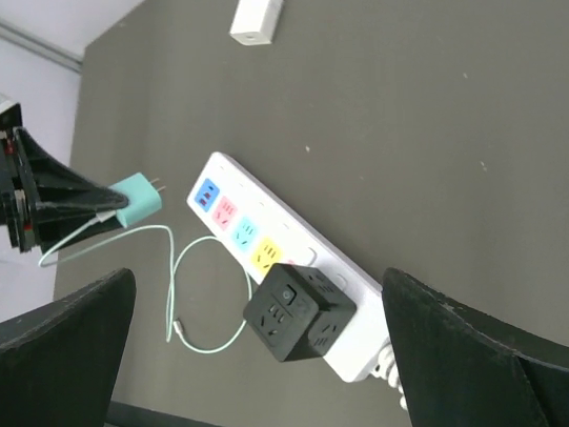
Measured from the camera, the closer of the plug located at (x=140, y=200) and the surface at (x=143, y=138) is the plug located at (x=140, y=200).
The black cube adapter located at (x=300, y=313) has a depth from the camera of 318 millimeters.
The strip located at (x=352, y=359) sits 349 millimeters from the camera.
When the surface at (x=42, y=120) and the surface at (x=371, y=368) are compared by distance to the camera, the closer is the surface at (x=371, y=368).
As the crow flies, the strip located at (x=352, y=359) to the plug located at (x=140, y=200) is 249 millimeters.
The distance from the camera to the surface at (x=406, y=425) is 339 millimeters.
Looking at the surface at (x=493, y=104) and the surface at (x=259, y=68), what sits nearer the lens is the surface at (x=493, y=104).
